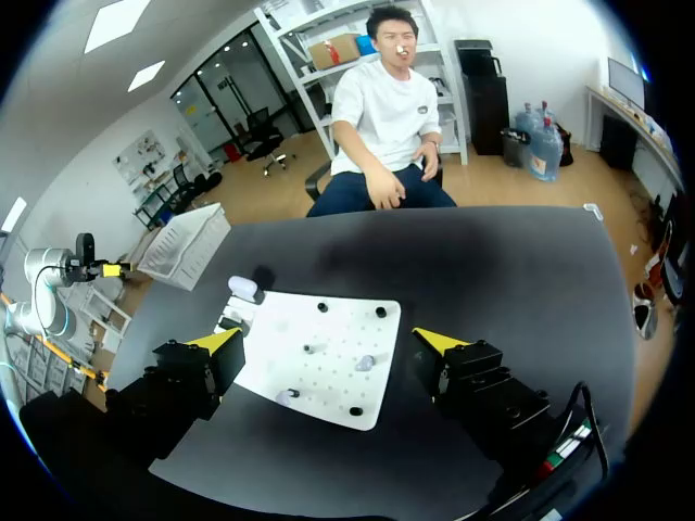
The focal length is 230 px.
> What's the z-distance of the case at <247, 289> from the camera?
33.4cm
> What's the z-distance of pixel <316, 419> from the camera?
21.2cm
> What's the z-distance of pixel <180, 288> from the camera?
50.2cm
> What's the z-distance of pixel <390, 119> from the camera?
76.9cm
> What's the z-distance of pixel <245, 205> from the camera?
253.4cm
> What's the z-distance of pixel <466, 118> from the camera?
161.2cm
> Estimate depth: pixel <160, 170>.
349.3cm
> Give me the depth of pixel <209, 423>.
23.7cm
